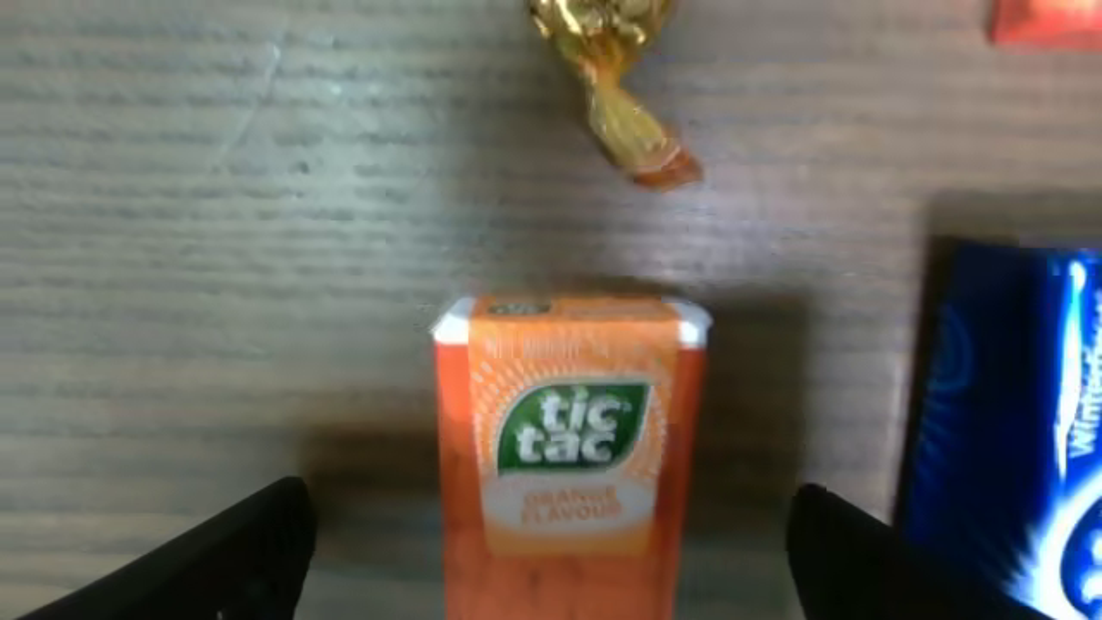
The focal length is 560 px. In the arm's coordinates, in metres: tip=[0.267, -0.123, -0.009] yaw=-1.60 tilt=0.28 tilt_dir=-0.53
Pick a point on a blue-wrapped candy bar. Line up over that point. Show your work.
Blue-wrapped candy bar: pixel (1001, 510)
Going straight down, the gripper lands at: (540, 518)
Offset right in the image ≈ 0.067 m
Offset up in the image ≈ 0.010 m
Image right, in the arm's axes = (cos(yaw), sin(yaw)) = (cos(-1.60), sin(-1.60)) = (-0.029, -1.000)
Image up, in the arm's axes = (-sin(yaw), cos(yaw)) = (1.000, -0.029)
Move = offset right · image right + offset up · image up = 0.067 · (-0.029, -1.000) + 0.010 · (1.000, -0.029) = (0.008, -0.067) m
Target = tip + move = (0.267, -0.123) + (0.008, -0.067) = (0.275, -0.190) m
Distance to move = √(0.008² + (-0.067)²) = 0.067 m
Already lined up (within 0.02 m)? 0.067 ≥ 0.02, so no
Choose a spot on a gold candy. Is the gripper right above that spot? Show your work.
Gold candy: pixel (598, 31)
Going straight down, the gripper lands at: (540, 518)
Offset right in the image ≈ 0.006 m
Offset up in the image ≈ 0.075 m
Image right, in the arm's axes = (cos(yaw), sin(yaw)) = (cos(-1.60), sin(-1.60)) = (-0.029, -1.000)
Image up, in the arm's axes = (-sin(yaw), cos(yaw)) = (1.000, -0.029)
Move = offset right · image right + offset up · image up = 0.006 · (-0.029, -1.000) + 0.075 · (1.000, -0.029) = (0.075, -0.008) m
Target = tip + move = (0.267, -0.123) + (0.075, -0.008) = (0.342, -0.131) m
Distance to move = √(0.075² + (-0.008)²) = 0.075 m
Lined up (within 0.02 m)? 0.075 ≥ 0.02, so no
